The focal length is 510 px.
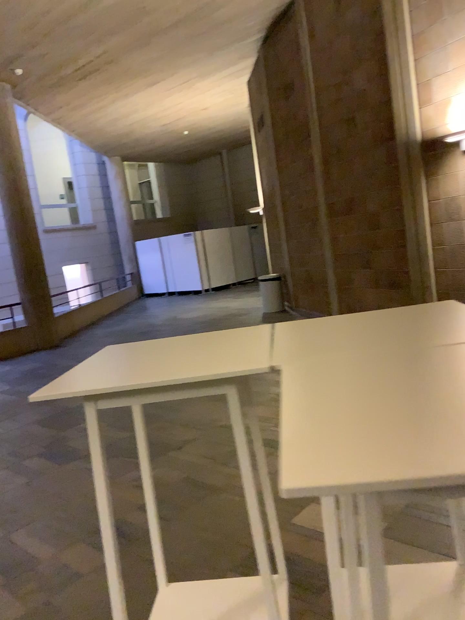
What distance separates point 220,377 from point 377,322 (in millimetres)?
506

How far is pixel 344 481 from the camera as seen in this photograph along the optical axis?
61 centimetres

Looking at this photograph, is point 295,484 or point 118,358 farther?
point 118,358

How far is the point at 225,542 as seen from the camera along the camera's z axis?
101 inches

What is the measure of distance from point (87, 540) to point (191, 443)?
4.11 ft

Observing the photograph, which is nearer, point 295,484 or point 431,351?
point 295,484

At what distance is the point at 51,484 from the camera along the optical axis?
11.6ft

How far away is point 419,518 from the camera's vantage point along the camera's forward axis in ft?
8.02

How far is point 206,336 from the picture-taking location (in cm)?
164

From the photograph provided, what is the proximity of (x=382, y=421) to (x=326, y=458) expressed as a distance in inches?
5.4

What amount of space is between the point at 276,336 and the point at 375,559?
76 centimetres

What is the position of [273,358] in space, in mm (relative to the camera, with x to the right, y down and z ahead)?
(105, 137, 1271)

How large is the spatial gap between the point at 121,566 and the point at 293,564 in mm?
816

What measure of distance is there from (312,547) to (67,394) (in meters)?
1.61

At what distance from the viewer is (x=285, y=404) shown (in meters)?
0.90

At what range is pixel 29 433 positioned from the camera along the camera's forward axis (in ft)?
15.1

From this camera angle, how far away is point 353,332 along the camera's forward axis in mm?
1401

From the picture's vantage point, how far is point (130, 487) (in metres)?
3.32

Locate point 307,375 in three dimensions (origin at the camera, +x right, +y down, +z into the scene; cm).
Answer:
(16, 15, 106)

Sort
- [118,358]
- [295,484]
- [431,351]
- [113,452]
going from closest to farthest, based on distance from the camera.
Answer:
[295,484]
[431,351]
[118,358]
[113,452]

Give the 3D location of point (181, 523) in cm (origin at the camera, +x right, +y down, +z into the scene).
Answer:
(-27, 120, 279)

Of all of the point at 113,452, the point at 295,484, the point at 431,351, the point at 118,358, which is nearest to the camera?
the point at 295,484

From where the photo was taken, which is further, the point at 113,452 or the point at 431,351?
the point at 113,452
